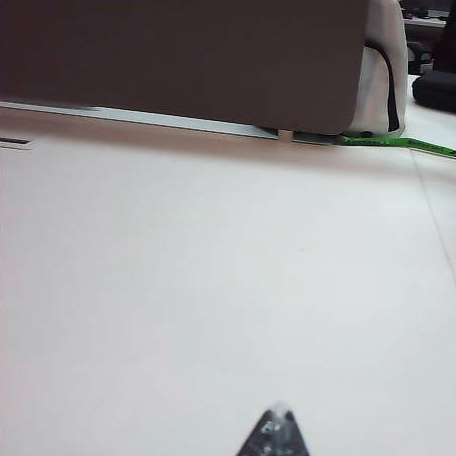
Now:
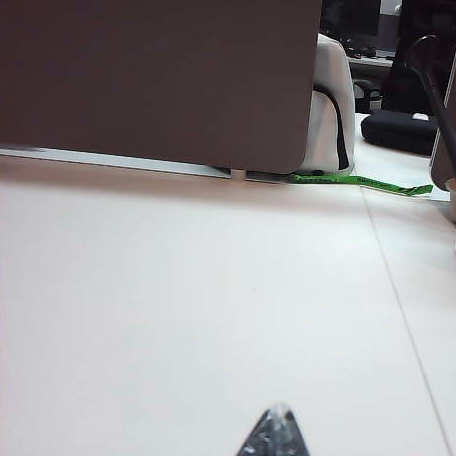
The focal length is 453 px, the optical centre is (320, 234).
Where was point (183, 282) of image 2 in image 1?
[232, 240]
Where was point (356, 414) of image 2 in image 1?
[405, 377]
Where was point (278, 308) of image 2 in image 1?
[326, 269]
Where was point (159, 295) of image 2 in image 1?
[209, 252]
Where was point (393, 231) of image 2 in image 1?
[445, 195]
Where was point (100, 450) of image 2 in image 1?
[154, 396]
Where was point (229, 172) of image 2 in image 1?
[276, 133]
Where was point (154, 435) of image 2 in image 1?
[206, 385]
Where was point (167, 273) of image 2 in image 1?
[217, 231]
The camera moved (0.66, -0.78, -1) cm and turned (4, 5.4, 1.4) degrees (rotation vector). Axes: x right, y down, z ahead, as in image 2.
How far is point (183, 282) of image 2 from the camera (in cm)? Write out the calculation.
Same point in image 1: (232, 240)
Lens distortion: small
Corrected for the turn = (232, 240) rotated by (-4, -5.4, -1.4) degrees = (187, 275)
Disparity in y = 275 - 282 = -7 px, too small to triangulate
Estimated depth ≈ 43.5 cm
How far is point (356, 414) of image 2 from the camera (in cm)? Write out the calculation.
Same point in image 1: (405, 377)
Lens distortion: small
Corrected for the turn = (405, 377) rotated by (-4, -5.4, -1.4) degrees = (367, 409)
Disparity in x = 367 - 356 = 11 px
Pixels from centre = 367 - 320 = 47 px
Depth = (focal length · move right - pixels from centre · move ahead) / disparity = (453 · 0.66 - 47 · (-1)) / 11 = (298.98 - (-47)) / 11 = 345.98 / 11 = 31.5 cm
